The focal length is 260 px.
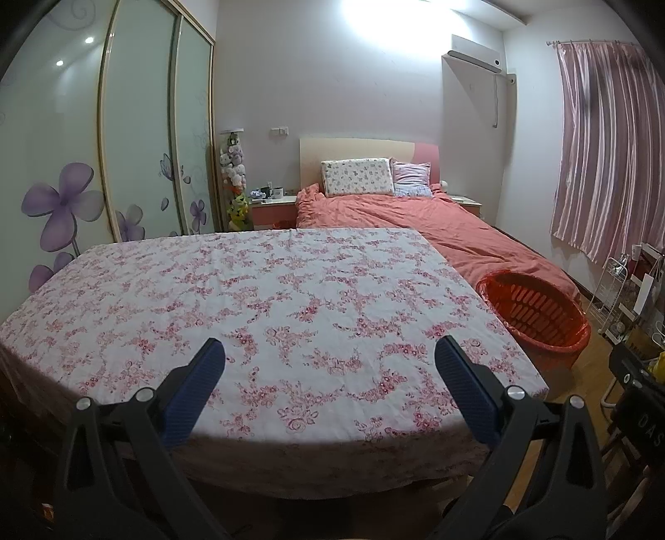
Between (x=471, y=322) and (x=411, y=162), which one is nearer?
(x=471, y=322)

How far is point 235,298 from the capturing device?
0.41 metres

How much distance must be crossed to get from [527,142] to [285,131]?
2844mm

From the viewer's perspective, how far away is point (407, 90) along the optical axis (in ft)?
7.02

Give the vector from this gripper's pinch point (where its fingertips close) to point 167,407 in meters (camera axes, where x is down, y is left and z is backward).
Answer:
(0.010, 0.054, 0.068)

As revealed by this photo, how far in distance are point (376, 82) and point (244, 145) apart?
4.971ft

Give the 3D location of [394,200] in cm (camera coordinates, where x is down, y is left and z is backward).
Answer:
(-63.0, -56.2, -216.7)

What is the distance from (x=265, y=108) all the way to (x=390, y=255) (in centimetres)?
234.4

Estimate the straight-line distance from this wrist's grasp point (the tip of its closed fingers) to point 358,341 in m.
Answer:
0.21

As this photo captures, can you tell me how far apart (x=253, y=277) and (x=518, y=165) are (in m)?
3.40

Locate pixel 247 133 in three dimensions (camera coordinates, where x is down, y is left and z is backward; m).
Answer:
(-1.382, 0.839, -2.192)

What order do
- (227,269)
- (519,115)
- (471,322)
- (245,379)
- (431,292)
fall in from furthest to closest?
(519,115) > (227,269) > (431,292) > (471,322) > (245,379)

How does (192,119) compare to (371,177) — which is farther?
(371,177)

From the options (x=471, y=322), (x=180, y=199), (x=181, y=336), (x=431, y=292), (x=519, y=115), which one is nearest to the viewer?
(x=181, y=336)

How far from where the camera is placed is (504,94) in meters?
2.14

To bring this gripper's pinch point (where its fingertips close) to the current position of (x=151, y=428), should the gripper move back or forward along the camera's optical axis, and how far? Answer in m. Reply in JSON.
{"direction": "back", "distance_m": 0.079}

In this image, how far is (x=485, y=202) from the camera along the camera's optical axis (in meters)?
2.82

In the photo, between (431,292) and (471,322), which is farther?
(431,292)

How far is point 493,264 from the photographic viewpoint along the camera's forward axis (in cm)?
108.3

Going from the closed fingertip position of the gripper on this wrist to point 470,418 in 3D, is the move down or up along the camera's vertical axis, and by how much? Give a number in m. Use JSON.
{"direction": "down", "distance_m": 0.022}

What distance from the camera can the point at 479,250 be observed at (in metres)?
1.26

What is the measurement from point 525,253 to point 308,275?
4.679ft

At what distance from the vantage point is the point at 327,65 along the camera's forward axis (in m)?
1.96

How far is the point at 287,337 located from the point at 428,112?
9.498 feet

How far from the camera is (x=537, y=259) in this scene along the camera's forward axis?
3.740 ft

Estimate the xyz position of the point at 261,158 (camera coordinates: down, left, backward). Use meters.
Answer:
(-1.140, 0.706, -2.330)

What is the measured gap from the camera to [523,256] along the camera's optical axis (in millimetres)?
1192
